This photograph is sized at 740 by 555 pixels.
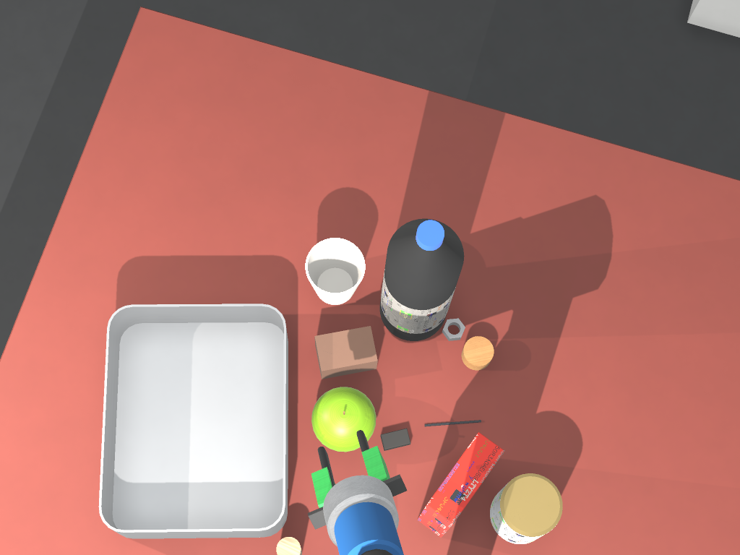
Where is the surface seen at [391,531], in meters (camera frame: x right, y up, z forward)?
(0.020, -0.244, 1.233)

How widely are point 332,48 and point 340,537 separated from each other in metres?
1.541

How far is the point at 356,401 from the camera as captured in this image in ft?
5.169

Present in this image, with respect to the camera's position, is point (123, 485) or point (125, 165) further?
point (125, 165)

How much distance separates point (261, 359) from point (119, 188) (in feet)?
1.002

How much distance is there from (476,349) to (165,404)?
40.3 cm

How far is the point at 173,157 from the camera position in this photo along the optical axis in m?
1.734

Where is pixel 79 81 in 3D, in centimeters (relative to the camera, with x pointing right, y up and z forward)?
(-58.2, 39.3, 257.1)

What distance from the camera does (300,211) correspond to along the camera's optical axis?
171.7cm

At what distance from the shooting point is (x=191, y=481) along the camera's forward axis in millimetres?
1608

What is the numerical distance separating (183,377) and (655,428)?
60.9 centimetres

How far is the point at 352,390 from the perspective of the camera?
1.590 m

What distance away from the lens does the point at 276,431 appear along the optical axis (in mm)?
1629

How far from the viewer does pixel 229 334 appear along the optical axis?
166.3 cm

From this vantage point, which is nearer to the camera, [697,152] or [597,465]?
[597,465]

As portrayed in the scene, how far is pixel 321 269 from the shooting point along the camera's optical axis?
1678mm

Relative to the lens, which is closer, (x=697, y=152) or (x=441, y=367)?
(x=441, y=367)
